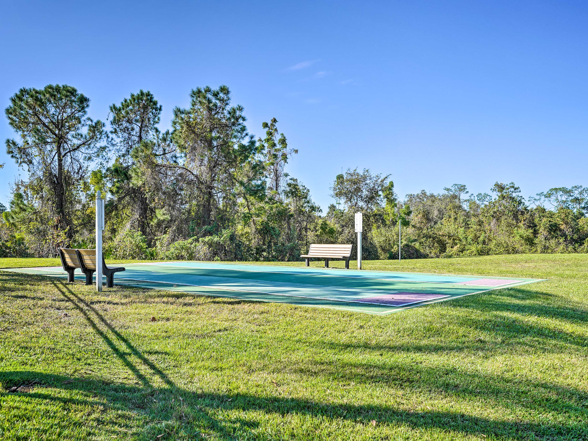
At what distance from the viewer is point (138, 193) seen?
2383 centimetres

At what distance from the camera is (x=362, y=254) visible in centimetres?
2688

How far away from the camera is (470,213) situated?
133 ft

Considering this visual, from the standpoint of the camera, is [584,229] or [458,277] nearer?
[458,277]

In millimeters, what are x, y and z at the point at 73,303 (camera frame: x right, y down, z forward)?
(-3104, 1172, 6085)

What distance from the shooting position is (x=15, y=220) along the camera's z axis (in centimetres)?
2303

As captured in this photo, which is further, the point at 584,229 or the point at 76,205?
the point at 584,229

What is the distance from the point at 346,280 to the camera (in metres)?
9.68

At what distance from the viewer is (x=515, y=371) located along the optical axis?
3.54 m

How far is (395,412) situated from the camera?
8.84 ft

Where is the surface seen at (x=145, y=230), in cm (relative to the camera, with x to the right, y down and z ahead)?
(-812, 54, 2361)

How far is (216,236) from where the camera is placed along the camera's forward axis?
20930 millimetres

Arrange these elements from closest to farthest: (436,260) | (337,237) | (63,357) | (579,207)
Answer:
(63,357) < (436,260) < (337,237) < (579,207)

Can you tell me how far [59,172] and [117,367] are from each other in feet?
77.6

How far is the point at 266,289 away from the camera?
26.0 feet

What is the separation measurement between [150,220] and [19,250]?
6.73m

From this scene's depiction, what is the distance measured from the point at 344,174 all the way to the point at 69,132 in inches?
666

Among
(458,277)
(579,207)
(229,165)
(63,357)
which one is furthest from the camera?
(579,207)

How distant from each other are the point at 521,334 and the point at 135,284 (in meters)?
6.85

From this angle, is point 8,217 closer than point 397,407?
No

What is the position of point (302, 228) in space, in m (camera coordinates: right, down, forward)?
(0.56, 0.51, 27.58)

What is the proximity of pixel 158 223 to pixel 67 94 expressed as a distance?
877 centimetres

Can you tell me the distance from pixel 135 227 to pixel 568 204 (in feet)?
122
